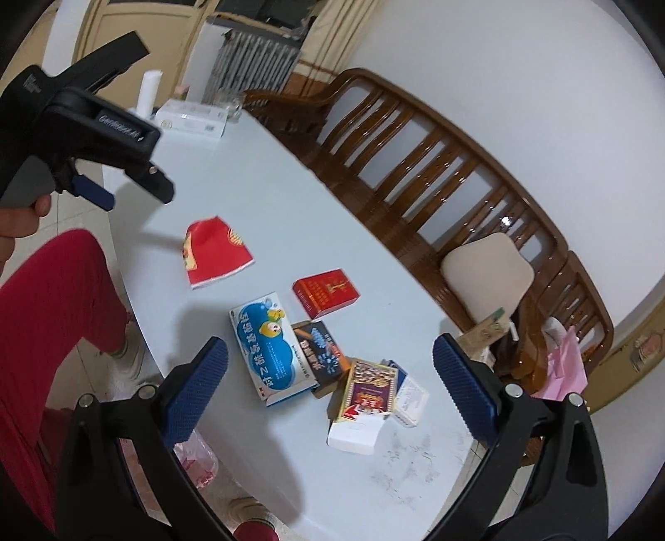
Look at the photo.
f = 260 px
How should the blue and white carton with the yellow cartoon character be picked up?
Grip its sides gently without crushing it
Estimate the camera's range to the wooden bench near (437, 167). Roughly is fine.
The camera is 120 cm from the wooden bench near (437, 167).
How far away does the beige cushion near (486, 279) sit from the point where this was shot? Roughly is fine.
Roughly 97 cm.
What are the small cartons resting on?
A white tabletop
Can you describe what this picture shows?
Several small boxes and a red packet lie on a white table beside a brown slatted wooden bench, while a person in red trousers holds a black gripper on the left.
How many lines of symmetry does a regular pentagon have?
A regular pentagon has five lines of symmetry.
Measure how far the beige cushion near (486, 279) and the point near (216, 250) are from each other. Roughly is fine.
Close to 106 cm.
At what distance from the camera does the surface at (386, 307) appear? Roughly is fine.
Around 43 cm.
